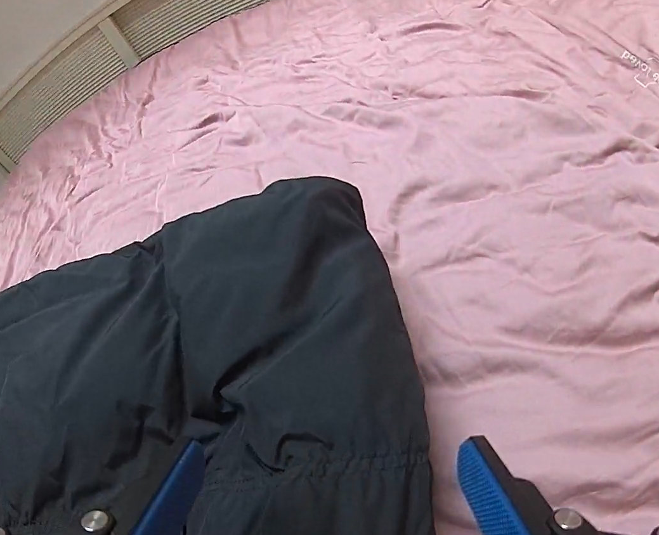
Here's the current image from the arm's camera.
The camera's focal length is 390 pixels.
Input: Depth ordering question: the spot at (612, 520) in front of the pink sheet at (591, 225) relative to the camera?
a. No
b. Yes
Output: b.
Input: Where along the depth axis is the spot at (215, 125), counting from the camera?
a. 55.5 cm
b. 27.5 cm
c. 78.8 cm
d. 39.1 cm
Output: a.
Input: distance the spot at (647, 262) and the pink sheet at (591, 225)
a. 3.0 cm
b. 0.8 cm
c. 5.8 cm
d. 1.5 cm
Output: c.
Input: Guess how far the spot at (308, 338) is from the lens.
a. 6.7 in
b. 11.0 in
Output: a.
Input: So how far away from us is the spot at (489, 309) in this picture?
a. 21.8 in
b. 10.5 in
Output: b.
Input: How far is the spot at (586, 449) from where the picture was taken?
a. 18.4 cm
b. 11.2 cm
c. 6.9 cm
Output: a.
